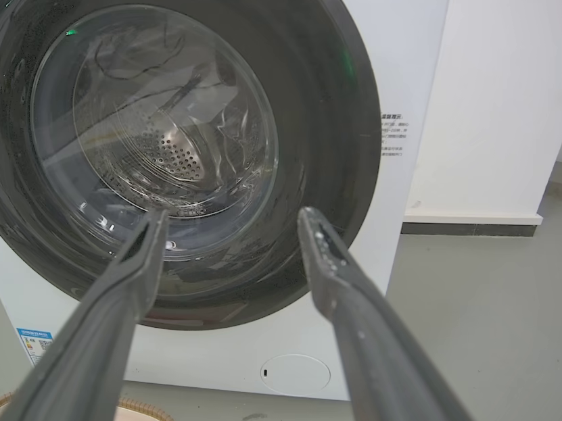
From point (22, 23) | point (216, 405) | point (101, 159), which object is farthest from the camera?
point (216, 405)

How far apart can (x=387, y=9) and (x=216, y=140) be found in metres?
0.223

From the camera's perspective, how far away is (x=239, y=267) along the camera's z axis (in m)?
0.412

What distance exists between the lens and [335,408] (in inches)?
24.10

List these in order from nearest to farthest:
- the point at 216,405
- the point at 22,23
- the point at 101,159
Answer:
the point at 22,23, the point at 101,159, the point at 216,405

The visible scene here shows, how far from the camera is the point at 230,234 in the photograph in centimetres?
42.4

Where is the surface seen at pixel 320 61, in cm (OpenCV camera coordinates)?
(3.3, -13.1, 29.7)

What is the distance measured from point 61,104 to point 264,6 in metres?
0.266

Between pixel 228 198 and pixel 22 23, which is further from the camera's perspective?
pixel 228 198

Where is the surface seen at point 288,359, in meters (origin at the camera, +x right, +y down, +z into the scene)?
(0.010, 0.233, 0.537)

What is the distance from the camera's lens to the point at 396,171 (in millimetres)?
369

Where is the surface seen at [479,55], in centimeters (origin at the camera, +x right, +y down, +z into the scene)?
(39.8, -31.5, 72.6)

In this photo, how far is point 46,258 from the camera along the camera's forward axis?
0.415 metres

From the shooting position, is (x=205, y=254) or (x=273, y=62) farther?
(x=205, y=254)

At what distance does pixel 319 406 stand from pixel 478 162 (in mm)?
637

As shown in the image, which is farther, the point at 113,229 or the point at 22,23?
the point at 113,229

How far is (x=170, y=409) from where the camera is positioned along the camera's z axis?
1.907ft

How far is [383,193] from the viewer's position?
38.1cm

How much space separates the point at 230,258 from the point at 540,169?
79.2 cm

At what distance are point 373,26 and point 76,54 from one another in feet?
0.996

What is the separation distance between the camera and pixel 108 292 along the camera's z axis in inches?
3.04

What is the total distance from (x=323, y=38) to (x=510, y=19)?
2.035 ft

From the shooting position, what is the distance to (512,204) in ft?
2.911
